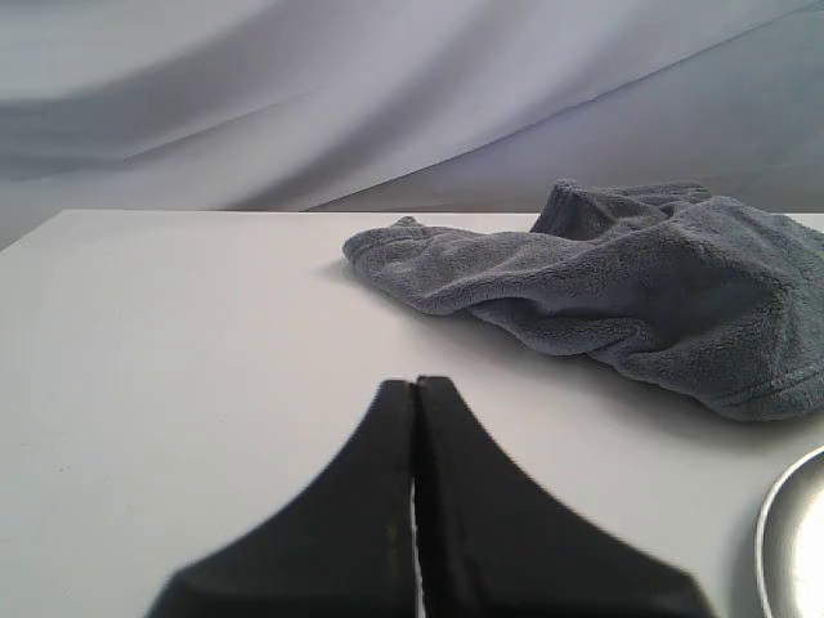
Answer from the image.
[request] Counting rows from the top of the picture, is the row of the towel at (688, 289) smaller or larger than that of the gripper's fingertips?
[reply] Smaller.
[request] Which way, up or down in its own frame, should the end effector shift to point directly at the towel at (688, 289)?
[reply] Down.
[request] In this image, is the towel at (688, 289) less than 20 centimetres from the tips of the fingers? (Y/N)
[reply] N.
